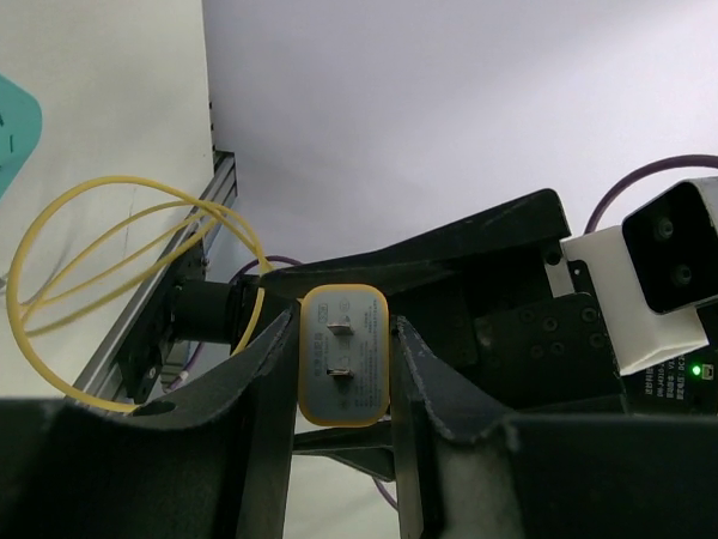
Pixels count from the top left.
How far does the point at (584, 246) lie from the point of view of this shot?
About 19.7 centimetres.

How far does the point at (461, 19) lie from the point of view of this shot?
About 57.3 centimetres.

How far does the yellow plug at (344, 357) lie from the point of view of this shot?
About 13.8 centimetres.

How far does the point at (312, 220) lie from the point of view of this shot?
About 75.9 centimetres.

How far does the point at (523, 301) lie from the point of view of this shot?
About 19.8 centimetres.

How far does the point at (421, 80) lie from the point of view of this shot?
About 61.9 centimetres.

